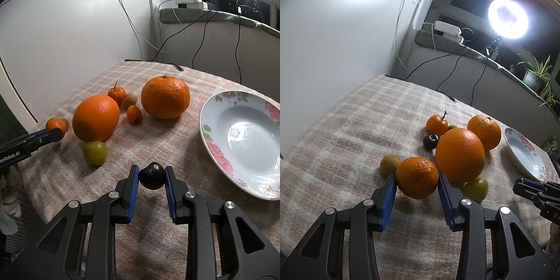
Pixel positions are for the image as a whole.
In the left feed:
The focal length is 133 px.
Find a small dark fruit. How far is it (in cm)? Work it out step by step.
Position in the image: (152, 175)
Opposite edges: (142, 185), (164, 169)
Size in the image = √((164 − 142)² + (185 − 169)²) = 27 px
Real size ≈ 2.4 cm
Depth = focal length × real size ÷ size in the image = 133 × 2.4 ÷ 27 = 11.8 cm
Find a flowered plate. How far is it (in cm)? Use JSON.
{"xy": [252, 143], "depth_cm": 14.6}
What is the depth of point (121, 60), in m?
0.45
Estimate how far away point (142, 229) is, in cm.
10.7
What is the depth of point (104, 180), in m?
0.15
